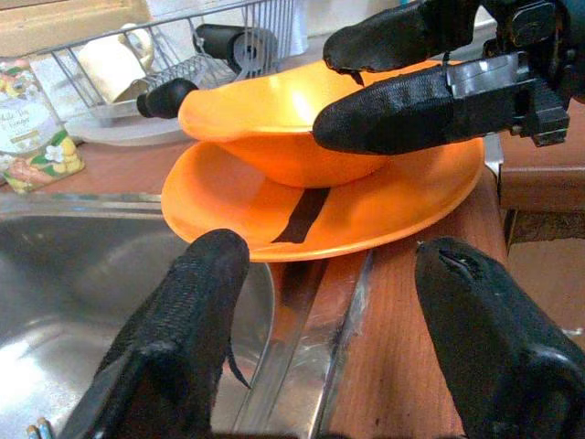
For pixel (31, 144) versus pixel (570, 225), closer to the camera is pixel (570, 225).
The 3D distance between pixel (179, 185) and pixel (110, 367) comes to 213 millimeters.
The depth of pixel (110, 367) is 57 millimeters.
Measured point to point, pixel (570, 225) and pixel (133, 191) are 362 millimeters apart.
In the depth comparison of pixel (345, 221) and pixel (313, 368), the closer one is pixel (313, 368).
